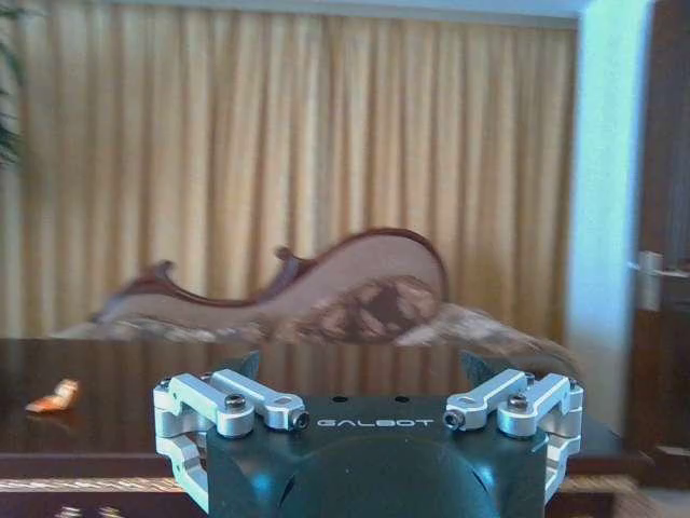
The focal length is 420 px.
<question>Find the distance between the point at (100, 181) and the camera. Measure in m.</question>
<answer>2.49 metres.</answer>
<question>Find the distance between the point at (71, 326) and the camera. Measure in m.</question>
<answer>2.51 metres.</answer>
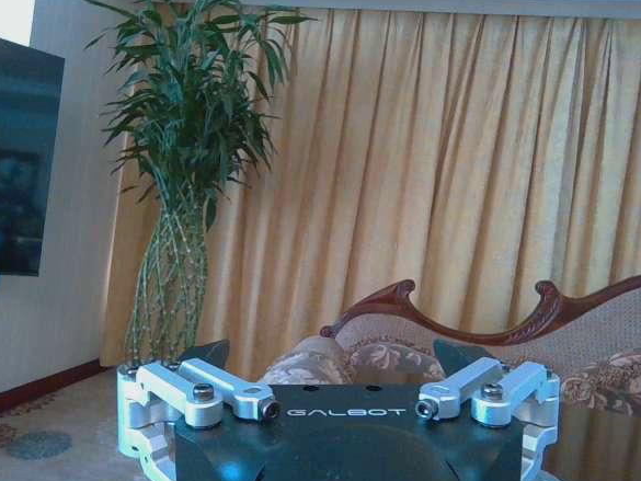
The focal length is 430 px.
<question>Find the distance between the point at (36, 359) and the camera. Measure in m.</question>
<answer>2.20 metres.</answer>
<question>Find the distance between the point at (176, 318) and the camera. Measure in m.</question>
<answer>1.97 metres.</answer>
